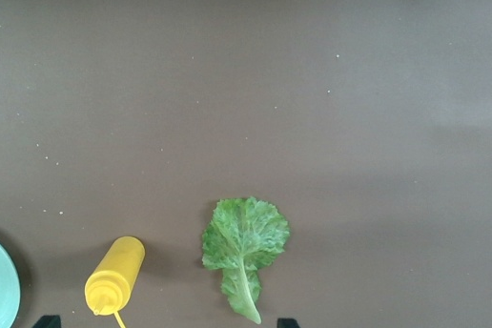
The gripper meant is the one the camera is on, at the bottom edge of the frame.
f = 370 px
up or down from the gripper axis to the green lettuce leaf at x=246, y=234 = down
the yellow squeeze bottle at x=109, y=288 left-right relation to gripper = left
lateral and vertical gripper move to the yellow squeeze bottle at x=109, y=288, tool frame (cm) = 7 left, 6 down
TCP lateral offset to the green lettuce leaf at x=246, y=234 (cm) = 8 right
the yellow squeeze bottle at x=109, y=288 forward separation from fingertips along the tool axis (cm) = 20
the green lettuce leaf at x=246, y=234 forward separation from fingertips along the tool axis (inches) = 13
